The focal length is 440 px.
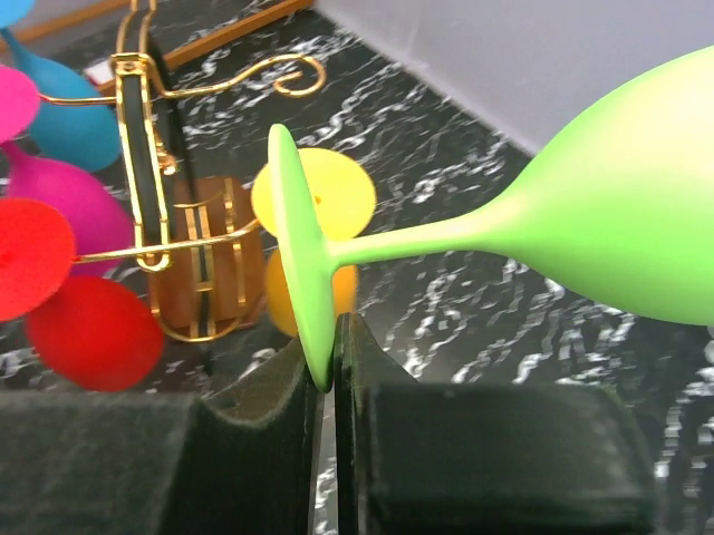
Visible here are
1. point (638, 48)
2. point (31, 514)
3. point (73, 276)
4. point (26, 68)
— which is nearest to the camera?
point (31, 514)

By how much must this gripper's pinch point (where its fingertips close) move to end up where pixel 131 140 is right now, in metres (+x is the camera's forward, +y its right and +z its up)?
(0.111, -0.128, 0.095)

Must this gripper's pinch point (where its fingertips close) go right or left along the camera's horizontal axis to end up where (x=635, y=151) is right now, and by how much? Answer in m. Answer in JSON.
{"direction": "right", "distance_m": 0.073}

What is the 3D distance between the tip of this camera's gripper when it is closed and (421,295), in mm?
409

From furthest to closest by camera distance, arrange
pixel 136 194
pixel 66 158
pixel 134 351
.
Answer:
1. pixel 66 158
2. pixel 134 351
3. pixel 136 194

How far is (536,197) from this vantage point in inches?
4.56

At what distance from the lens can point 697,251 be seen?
102 mm

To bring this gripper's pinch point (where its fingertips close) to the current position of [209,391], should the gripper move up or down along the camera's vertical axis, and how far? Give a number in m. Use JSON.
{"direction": "down", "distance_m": 0.113}

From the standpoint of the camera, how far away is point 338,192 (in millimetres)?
276

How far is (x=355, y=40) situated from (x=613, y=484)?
825 millimetres

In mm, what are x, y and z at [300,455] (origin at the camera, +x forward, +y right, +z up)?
(91, -12, -38)

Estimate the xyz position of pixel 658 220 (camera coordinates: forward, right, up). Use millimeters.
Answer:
(102, 71, 12)

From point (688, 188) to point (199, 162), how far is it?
0.596m

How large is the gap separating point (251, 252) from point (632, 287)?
466 millimetres

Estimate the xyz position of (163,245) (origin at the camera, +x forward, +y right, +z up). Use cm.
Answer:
(25.3, -11.2, 1.5)

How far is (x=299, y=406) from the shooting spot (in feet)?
0.284

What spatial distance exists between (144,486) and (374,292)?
51.4 cm

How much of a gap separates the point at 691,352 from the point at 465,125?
440 mm

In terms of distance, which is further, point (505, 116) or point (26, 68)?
point (505, 116)

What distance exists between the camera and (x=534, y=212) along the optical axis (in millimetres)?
116

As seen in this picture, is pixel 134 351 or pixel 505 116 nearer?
pixel 134 351

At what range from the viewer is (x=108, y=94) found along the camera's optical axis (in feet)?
1.997

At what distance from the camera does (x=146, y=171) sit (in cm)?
26.2

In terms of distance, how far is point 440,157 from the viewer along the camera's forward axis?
2.135 feet

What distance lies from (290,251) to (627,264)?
85mm

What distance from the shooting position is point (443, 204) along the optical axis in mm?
613
